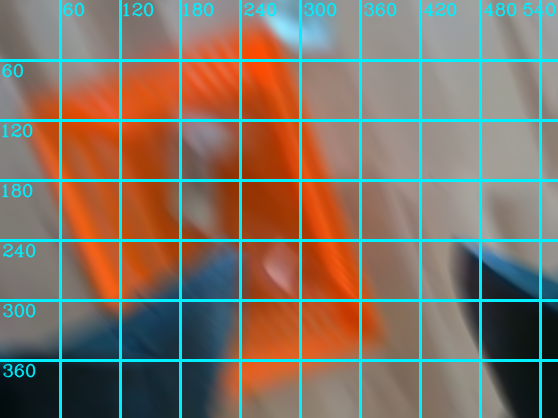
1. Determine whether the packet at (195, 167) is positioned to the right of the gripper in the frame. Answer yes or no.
No
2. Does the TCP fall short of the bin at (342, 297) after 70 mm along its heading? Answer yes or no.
Yes
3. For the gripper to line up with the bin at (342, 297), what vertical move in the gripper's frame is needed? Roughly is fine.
79 mm down
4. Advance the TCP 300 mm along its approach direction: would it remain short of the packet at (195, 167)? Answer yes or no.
No
